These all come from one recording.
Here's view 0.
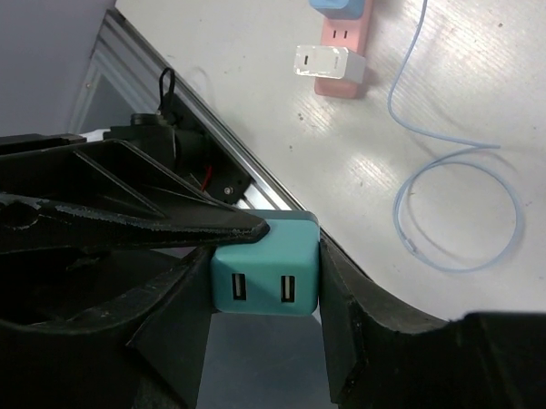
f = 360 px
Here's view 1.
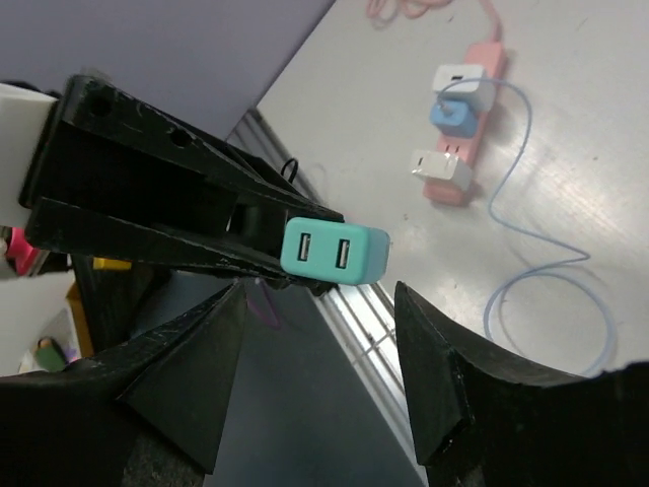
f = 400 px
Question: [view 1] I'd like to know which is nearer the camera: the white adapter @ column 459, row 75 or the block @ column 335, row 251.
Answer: the block

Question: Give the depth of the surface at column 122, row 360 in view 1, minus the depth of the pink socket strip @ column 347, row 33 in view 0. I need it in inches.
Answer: -11.8in

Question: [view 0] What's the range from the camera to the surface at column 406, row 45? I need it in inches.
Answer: ~14.7in

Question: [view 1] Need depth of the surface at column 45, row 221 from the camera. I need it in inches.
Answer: ~6.3in

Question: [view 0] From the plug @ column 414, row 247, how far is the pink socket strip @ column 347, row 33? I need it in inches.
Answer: ~9.7in

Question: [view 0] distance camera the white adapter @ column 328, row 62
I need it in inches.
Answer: ~13.2in

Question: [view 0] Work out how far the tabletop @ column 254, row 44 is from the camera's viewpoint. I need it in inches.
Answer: ~18.5in

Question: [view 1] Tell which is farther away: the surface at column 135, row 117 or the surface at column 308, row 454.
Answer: the surface at column 308, row 454

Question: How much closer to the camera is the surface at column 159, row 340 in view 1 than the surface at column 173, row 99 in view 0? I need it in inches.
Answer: 17.9in

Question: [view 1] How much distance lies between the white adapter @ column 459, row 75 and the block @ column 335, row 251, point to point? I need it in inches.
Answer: ~13.9in

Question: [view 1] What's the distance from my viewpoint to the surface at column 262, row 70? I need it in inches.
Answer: ~28.4in

